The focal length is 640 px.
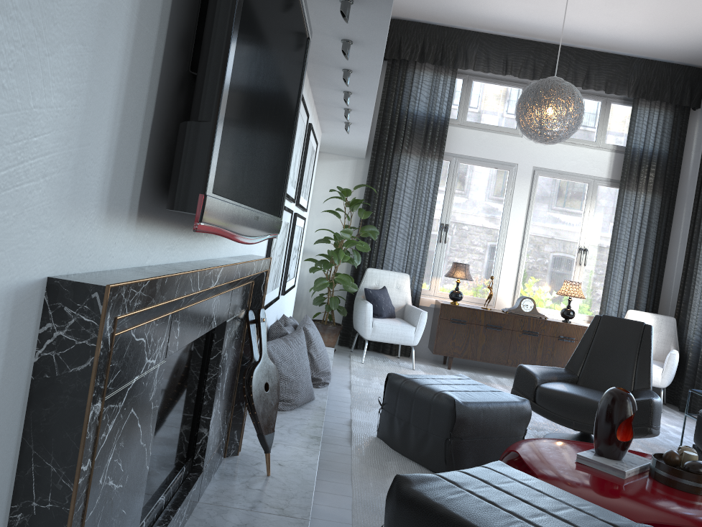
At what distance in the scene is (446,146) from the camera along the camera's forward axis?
6398 mm

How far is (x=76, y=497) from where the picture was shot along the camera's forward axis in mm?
822

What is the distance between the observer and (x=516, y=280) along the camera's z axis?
6.45 metres

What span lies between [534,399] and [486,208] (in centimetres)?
291

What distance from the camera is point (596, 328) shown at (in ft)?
14.2

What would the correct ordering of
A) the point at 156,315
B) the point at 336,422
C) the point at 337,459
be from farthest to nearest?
the point at 336,422 → the point at 337,459 → the point at 156,315

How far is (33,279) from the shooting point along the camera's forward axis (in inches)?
30.3

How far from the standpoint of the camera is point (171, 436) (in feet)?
5.54

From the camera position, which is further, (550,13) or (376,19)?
(550,13)

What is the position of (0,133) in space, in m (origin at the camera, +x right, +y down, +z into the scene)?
(-0.36, -0.13, 0.65)

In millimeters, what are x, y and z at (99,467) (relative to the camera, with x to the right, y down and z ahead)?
(-400, 324, 1024)

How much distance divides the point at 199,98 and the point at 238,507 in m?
1.40

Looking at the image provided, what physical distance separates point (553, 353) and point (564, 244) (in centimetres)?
117

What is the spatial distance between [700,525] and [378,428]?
165 centimetres

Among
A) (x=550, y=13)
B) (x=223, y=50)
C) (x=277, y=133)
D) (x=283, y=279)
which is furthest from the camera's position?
(x=550, y=13)

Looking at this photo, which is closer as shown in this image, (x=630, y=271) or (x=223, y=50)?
(x=223, y=50)

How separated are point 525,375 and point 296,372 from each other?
4.96 feet

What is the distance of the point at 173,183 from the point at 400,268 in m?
5.24

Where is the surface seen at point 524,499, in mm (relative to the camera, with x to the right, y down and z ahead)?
(500, 677, 1853)

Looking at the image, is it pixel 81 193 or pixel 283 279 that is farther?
pixel 283 279

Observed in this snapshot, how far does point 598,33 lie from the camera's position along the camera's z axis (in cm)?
583

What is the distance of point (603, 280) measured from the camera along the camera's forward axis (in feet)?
21.2

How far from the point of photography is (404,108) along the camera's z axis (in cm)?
625
